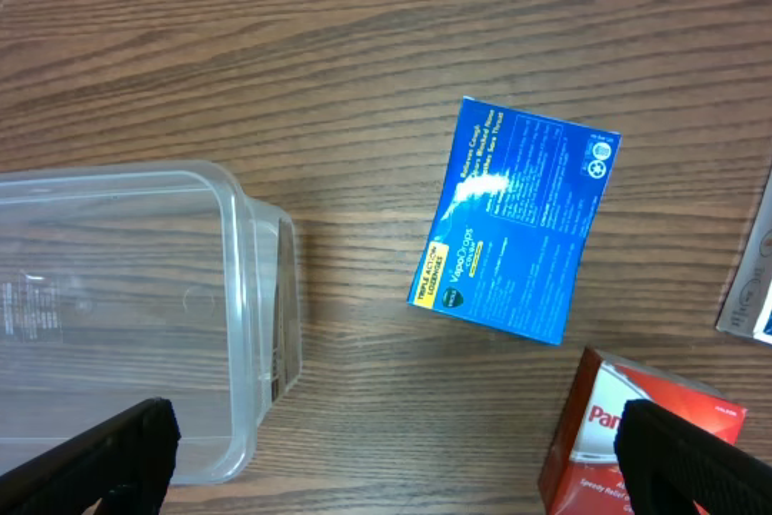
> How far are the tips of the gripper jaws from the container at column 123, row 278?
10.7 inches
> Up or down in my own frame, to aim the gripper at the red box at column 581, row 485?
down
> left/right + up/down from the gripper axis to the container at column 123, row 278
left 6.9 inches, then down 2.7 inches
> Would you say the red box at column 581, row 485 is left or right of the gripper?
right
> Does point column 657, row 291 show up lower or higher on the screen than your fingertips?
higher
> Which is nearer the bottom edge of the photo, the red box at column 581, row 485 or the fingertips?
the red box at column 581, row 485
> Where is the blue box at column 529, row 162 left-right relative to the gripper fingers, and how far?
right 2.7 inches
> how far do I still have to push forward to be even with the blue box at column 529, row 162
6.4 inches
